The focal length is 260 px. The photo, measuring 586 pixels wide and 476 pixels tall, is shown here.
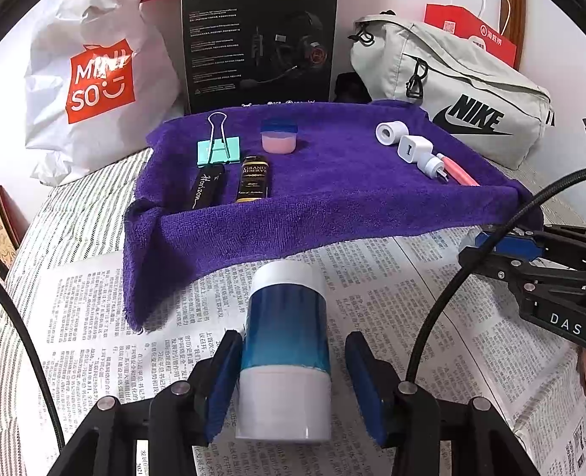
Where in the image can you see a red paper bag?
(473, 32)

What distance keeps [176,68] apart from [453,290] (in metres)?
0.40

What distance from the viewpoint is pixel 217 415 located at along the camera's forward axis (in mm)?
67

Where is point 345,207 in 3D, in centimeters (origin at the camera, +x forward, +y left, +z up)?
(14.9, -3.0, 1.8)

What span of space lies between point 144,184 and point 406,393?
0.19m

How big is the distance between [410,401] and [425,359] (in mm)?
61

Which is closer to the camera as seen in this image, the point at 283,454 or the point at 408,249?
the point at 283,454

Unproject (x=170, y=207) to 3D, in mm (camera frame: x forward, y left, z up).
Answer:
(161, 82, 23)

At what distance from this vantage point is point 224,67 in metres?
0.29

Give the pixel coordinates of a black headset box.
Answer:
(257, 41)

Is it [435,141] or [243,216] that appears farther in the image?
[435,141]

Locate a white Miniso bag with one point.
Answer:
(95, 83)

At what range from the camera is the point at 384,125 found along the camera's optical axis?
0.28m

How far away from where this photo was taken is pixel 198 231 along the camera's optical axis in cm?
13.3

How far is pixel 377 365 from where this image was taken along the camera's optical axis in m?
0.08

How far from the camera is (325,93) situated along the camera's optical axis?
14.25 inches

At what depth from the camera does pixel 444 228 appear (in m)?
0.18

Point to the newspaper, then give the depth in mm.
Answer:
(425, 316), 131 mm

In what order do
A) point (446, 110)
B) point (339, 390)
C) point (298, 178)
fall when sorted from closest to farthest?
point (339, 390), point (298, 178), point (446, 110)

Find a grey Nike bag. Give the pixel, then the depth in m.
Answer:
(464,96), 0.280 m

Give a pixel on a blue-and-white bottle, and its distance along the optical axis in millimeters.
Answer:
(285, 342), 89 millimeters

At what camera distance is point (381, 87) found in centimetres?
34.1

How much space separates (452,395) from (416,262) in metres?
0.09
